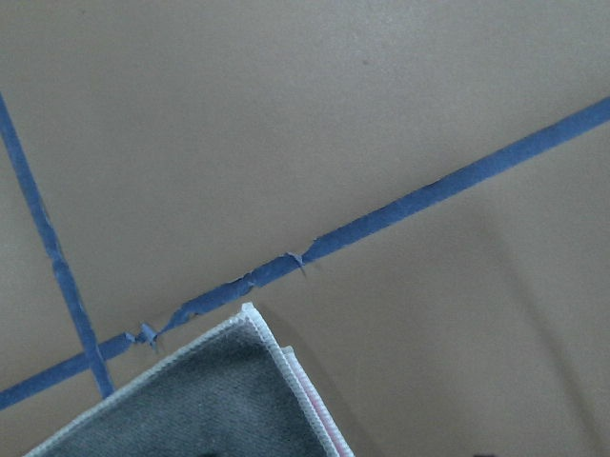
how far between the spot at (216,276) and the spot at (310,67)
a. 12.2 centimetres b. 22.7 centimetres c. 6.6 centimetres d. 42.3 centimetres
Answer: a
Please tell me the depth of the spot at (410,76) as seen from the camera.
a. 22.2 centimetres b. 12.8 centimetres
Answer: a
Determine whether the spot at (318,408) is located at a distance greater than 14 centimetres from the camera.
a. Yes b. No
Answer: a
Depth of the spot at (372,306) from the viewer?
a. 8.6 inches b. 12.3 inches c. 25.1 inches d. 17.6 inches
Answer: a
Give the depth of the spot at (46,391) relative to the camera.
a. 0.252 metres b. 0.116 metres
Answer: a
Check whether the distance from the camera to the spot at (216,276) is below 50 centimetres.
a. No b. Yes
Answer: b
